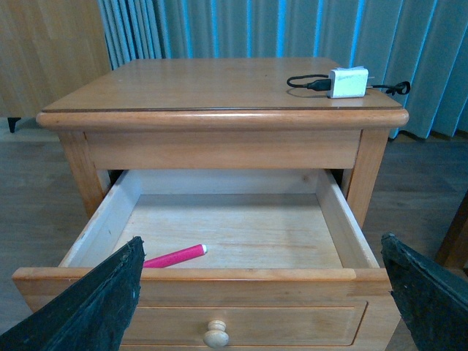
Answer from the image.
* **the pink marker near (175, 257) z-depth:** 0.41 m
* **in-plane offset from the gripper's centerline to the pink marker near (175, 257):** left by 0.09 m and down by 0.23 m
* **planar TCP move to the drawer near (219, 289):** left by 0.02 m and down by 0.15 m
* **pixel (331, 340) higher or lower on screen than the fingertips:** lower
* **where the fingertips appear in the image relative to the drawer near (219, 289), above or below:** above
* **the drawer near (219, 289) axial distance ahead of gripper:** 0.11 m
